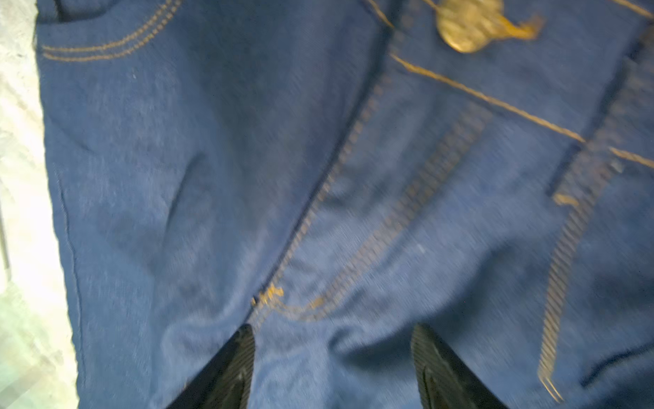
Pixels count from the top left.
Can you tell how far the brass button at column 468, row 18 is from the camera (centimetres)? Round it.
It's roughly 9cm from the lens.
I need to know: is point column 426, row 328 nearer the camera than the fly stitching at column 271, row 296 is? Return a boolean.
true
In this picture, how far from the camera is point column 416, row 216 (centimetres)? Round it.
About 13cm from the camera.
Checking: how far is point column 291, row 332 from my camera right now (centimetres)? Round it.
Maybe 18cm.
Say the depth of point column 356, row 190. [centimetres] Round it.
Approximately 13cm.
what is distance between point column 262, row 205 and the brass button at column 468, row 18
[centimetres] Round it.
approx 13cm
